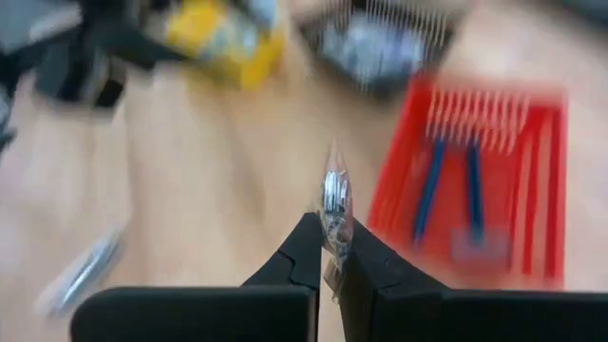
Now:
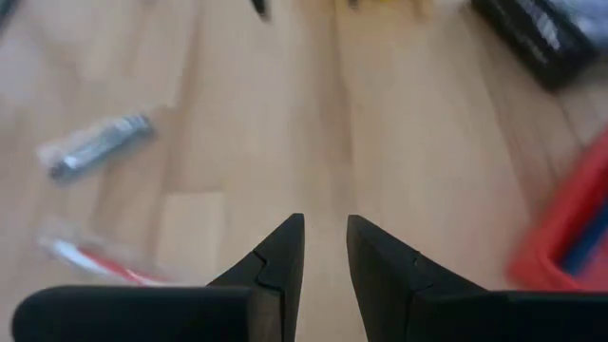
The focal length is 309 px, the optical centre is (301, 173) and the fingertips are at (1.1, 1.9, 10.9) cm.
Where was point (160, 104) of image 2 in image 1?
[123, 219]
